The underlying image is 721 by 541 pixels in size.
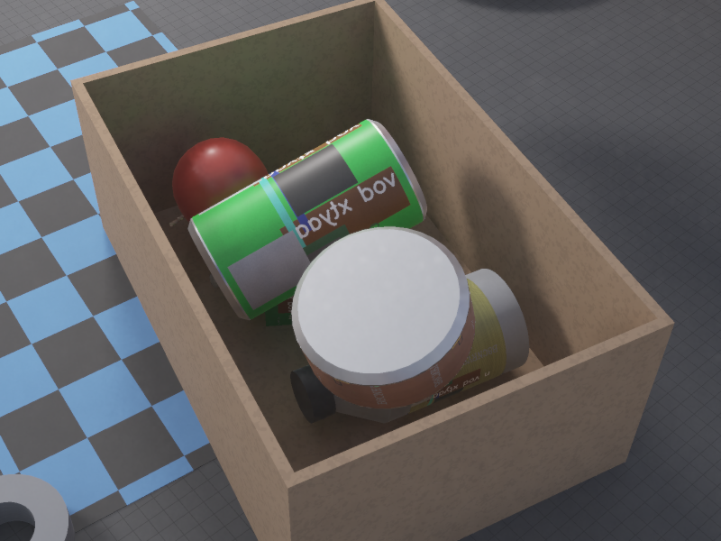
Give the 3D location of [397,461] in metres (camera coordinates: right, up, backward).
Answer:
(0.016, -0.084, -0.487)

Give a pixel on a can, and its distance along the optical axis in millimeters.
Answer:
(305, 215), 595 millimeters

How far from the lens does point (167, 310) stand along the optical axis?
1.953 feet

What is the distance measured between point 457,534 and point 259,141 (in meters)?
0.296

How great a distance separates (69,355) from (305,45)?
23.8 centimetres

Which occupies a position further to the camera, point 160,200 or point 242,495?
point 160,200

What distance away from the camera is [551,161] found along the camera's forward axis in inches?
30.56

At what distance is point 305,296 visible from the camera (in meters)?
0.527

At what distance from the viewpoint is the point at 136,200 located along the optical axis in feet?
1.876

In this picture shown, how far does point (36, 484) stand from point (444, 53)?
46.1cm

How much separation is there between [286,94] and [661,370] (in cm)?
29.0

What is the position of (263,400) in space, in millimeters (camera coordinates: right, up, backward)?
(-55, -74, -631)

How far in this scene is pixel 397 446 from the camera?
47.9 centimetres

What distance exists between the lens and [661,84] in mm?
837

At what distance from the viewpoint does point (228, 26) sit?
34.54 inches

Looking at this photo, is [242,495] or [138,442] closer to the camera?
[242,495]

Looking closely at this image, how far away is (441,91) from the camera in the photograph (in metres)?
0.653

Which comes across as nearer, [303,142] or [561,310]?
[561,310]
